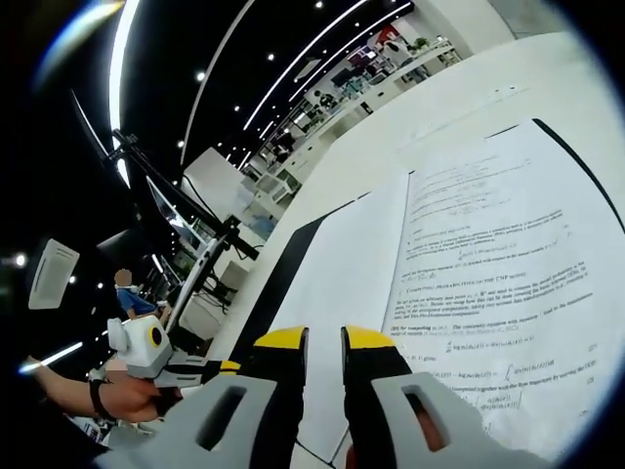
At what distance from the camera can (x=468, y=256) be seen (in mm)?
112

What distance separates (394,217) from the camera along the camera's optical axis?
0.207 metres

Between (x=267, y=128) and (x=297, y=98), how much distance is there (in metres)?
1.246

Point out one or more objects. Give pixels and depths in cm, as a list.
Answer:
- printed page (488, 264): 9.6 cm
- blank page (342, 264): 23.2 cm

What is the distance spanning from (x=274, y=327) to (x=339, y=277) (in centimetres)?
11.6

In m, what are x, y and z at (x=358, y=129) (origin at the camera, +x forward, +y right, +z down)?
(0.755, 0.159, -0.450)

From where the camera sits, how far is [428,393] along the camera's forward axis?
0.049 metres

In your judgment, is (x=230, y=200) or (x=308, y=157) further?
(x=230, y=200)

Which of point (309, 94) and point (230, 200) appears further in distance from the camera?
point (309, 94)

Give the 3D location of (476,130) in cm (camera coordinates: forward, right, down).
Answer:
(18.8, 20.8, -14.5)

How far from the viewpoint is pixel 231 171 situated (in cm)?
434.9

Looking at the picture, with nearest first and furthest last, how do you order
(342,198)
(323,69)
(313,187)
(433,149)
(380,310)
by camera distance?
(380,310), (433,149), (342,198), (313,187), (323,69)

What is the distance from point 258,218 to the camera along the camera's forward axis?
161.88 inches

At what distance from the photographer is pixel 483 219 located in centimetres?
11.6

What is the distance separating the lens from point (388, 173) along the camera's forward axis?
0.996ft

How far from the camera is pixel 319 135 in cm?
240.5

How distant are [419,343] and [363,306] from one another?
0.064 meters

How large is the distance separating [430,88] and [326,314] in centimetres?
69.5
